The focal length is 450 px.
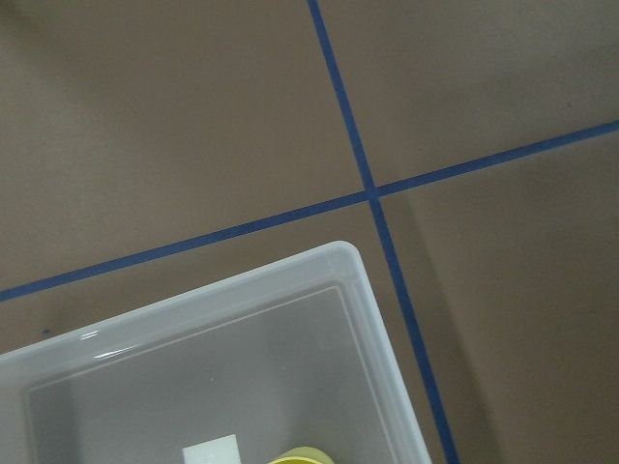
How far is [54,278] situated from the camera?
42.2 cm

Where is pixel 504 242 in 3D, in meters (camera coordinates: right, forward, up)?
(0.172, 0.398, -0.007)

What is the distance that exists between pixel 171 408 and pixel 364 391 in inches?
6.49

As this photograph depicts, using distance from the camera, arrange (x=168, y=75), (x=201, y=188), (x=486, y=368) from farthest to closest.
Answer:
(x=168, y=75) → (x=201, y=188) → (x=486, y=368)

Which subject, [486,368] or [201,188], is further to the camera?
[201,188]

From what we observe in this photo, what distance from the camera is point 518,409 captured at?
0.365 meters

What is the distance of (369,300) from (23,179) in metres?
0.366

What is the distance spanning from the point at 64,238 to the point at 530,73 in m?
0.476

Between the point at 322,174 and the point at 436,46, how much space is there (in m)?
0.175

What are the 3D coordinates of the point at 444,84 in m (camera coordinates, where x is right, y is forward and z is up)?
(0.131, 0.438, 0.146)

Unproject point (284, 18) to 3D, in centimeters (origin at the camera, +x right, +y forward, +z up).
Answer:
(-2.6, 46.9, 22.5)

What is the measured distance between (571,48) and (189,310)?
441 mm

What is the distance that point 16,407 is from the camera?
39.1cm

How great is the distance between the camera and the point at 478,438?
36.2cm

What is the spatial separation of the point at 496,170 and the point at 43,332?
17.38 inches

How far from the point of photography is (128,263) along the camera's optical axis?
420 mm

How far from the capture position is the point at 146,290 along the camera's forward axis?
41.2 centimetres

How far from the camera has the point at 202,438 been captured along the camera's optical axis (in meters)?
0.378

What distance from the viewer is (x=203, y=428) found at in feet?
1.244

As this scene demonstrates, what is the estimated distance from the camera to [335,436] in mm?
369

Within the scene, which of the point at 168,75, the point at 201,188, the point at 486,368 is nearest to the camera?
the point at 486,368

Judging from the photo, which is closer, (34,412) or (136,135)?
(34,412)
